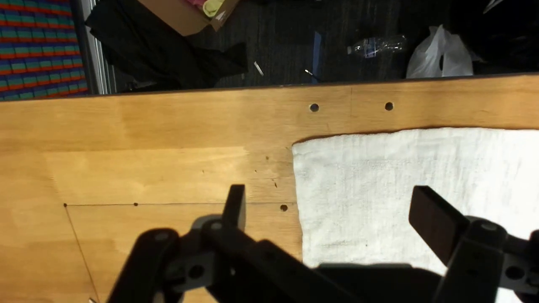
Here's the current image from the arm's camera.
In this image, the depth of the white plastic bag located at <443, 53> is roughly 40.5 inches.
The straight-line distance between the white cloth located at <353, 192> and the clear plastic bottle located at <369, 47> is 38.4 inches.
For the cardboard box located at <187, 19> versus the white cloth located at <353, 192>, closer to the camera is the white cloth.
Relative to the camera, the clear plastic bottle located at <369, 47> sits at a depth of 46.8 inches.
